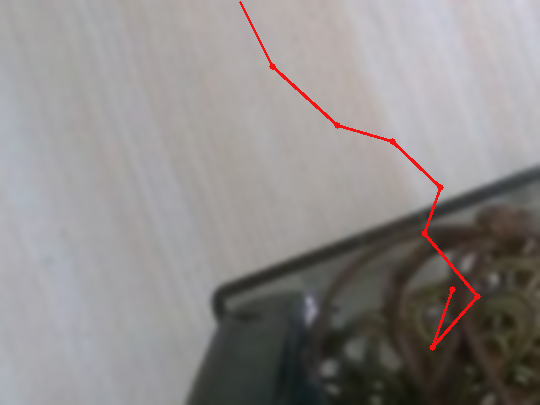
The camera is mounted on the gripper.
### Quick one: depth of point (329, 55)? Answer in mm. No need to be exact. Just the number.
188

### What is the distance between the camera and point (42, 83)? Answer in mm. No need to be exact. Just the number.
198

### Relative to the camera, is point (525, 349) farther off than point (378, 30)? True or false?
False

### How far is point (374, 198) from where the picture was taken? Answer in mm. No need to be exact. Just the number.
184

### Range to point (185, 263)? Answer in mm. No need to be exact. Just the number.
190

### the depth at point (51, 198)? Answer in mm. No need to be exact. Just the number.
196

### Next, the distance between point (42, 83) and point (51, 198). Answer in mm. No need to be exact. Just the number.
24

